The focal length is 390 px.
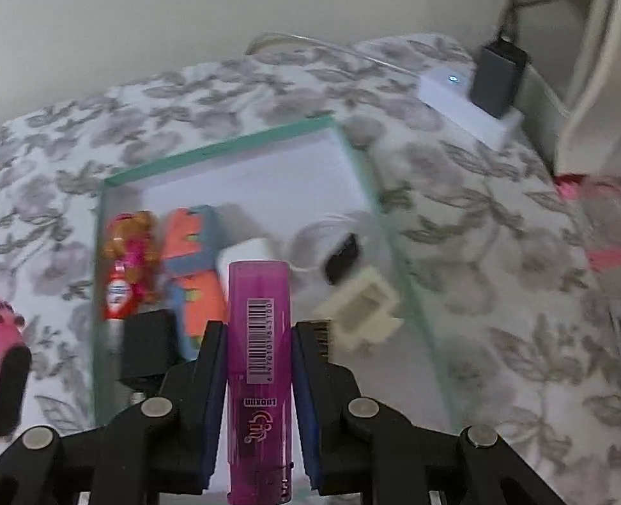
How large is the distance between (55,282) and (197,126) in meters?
0.224

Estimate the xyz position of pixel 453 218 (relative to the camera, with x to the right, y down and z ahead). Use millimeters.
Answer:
(123, -28, 321)

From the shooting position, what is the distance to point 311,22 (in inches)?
18.69

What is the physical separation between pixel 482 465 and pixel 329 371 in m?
0.045

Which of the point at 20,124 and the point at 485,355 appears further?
the point at 20,124

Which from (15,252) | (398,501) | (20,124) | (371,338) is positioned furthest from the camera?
(20,124)

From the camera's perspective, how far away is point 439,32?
19.79 inches

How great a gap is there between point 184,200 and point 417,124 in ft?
0.805

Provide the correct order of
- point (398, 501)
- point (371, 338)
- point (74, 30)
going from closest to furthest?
point (398, 501) → point (371, 338) → point (74, 30)

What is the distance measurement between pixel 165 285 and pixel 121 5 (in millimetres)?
391

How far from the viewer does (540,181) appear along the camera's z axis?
1.102ft

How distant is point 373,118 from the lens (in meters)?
0.389

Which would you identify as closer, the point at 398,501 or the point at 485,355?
the point at 398,501

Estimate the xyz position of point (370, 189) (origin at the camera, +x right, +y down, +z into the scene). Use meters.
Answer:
(0.047, -0.048, 0.304)

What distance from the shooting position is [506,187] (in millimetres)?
335

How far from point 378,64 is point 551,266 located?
0.309m

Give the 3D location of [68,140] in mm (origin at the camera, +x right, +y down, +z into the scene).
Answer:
(-308, -143, 420)

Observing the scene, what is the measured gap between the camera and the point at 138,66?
0.484 m

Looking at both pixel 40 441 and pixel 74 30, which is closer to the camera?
pixel 40 441

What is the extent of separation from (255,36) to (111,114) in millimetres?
225

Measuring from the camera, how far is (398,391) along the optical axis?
25.0 centimetres

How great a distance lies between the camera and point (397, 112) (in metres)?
0.392

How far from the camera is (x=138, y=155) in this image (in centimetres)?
38.7
